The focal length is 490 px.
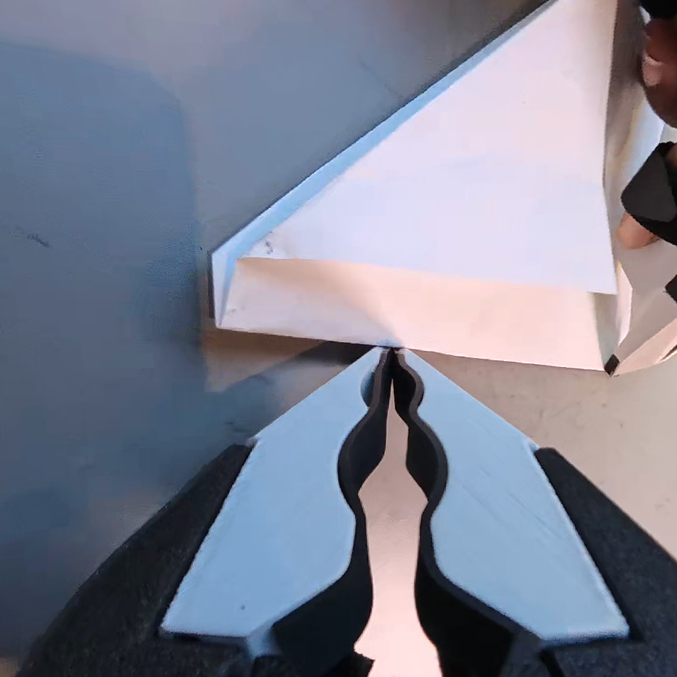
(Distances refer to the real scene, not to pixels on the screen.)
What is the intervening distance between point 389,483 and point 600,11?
0.175 m

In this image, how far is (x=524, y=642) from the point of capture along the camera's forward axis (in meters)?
0.055

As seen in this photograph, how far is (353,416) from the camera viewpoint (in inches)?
4.07

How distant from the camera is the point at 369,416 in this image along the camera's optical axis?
4.07 inches

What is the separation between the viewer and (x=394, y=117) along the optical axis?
0.498 feet

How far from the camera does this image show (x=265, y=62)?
0.132m

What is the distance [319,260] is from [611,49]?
5.46 inches

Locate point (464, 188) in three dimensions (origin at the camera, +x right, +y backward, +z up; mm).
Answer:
(40, -153, 44)

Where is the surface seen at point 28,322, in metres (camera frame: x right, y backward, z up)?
(-0.059, -0.105, 0.001)

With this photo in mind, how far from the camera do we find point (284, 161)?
0.443 feet

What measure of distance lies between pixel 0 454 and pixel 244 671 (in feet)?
0.236

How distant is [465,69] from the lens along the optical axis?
15.8 centimetres

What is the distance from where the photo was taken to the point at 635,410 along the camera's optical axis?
255 mm

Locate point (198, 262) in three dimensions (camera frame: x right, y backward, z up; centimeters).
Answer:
(-3.1, -12.3, 1.6)

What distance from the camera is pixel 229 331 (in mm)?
127
